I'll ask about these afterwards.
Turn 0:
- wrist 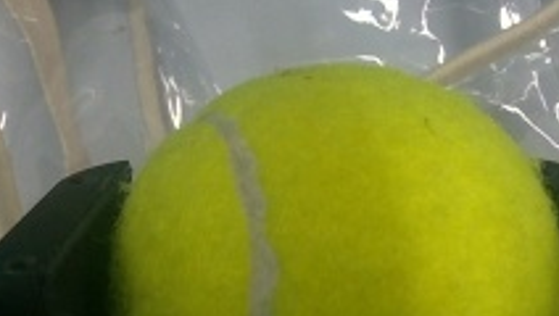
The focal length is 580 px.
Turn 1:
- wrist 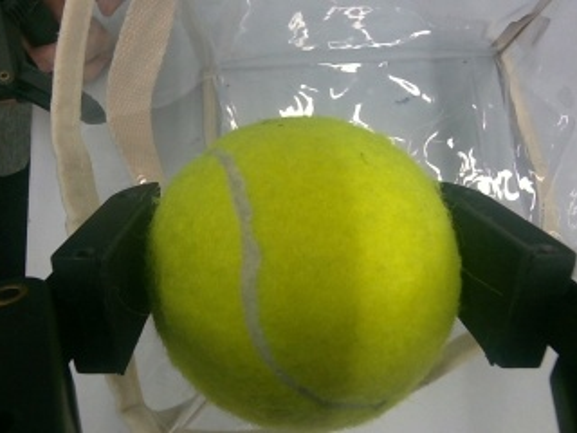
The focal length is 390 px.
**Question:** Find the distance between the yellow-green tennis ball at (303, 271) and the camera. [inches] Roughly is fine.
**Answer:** Looking through the camera, the yellow-green tennis ball at (303, 271) is about 3 inches away.

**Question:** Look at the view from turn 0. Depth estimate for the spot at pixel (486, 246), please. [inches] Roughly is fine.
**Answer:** From where the picture was taken, the spot at pixel (486, 246) is about 3 inches away.

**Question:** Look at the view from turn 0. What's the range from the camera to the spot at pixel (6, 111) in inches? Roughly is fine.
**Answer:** The image puts the spot at pixel (6, 111) at a depth of 13 inches.

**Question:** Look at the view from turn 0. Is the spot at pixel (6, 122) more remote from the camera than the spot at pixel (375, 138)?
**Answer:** Yes.

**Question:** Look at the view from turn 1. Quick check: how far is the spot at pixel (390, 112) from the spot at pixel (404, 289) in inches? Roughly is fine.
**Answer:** The spot at pixel (390, 112) and the spot at pixel (404, 289) are 11 inches apart.

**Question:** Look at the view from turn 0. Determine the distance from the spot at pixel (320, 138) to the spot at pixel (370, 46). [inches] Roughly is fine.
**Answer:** A string stretched from the spot at pixel (320, 138) to the spot at pixel (370, 46) would measure 11 inches.

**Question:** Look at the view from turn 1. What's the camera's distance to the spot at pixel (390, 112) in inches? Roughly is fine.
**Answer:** Relative to the camera, the spot at pixel (390, 112) sits at a depth of 12 inches.

